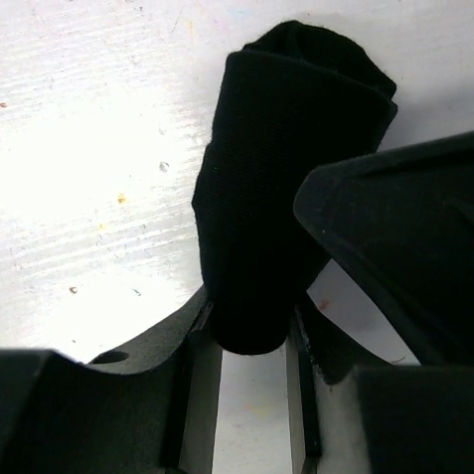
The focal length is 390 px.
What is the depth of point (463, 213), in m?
0.065
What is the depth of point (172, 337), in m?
0.088
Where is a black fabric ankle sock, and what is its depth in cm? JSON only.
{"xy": [306, 103], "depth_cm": 9.7}
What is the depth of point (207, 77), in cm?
14.5
